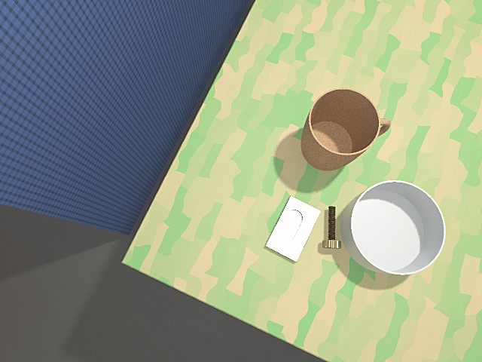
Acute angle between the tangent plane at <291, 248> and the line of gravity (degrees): 90
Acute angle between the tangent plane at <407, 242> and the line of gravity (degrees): 90
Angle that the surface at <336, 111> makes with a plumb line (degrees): 4
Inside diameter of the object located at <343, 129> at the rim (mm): 95
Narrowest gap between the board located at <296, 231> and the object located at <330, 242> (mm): 10
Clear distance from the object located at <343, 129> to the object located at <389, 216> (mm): 47
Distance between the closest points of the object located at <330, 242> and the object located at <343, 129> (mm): 59
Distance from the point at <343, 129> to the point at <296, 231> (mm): 190
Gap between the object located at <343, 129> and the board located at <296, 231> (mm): 61
